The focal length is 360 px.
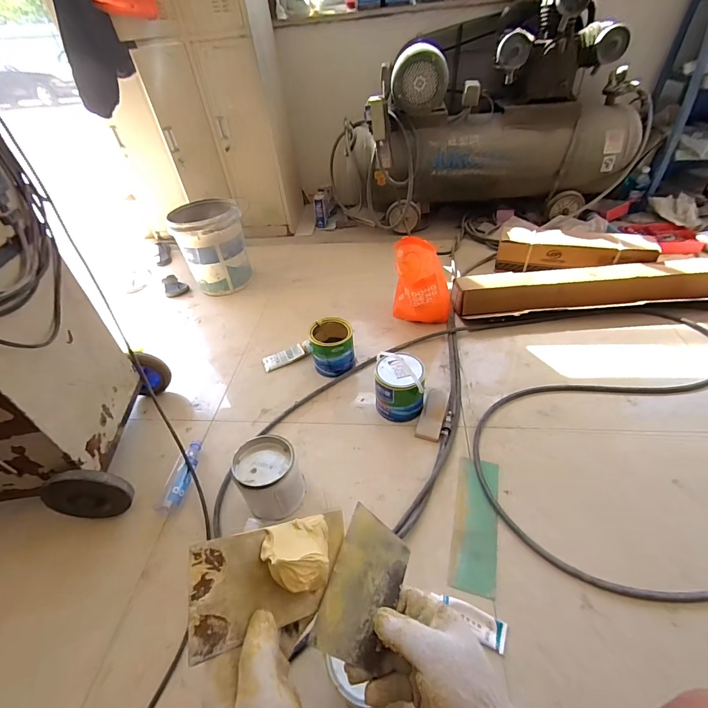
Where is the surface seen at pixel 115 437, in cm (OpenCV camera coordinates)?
(-67.8, 23.8, 103.5)

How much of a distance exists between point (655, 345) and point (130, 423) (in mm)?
1845

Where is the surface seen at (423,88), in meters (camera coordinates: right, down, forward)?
(0.314, -1.202, 1.650)

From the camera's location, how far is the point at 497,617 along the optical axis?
0.755 m

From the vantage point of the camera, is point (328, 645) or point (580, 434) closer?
point (328, 645)

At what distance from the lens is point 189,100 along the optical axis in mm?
1779

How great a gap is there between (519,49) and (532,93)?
226mm

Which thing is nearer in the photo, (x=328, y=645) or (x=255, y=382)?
(x=328, y=645)

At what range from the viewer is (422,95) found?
1667mm

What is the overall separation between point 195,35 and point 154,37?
17.8 cm

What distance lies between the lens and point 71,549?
92.6 centimetres

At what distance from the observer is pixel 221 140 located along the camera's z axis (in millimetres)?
1931

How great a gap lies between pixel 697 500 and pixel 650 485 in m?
0.101

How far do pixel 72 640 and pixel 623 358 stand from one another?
5.718 feet

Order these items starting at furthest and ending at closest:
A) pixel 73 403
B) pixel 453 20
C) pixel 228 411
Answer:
pixel 453 20, pixel 228 411, pixel 73 403

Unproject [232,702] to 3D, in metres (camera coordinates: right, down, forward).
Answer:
(-0.092, 0.264, 0.275)

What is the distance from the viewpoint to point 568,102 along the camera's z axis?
1669 mm

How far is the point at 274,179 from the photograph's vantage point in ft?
6.638

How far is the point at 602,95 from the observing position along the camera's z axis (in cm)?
173.3

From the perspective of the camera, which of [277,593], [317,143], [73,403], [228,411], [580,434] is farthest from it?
[317,143]

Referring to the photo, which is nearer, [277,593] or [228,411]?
[277,593]

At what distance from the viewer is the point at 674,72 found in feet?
5.648

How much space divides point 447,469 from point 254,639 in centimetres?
79.0
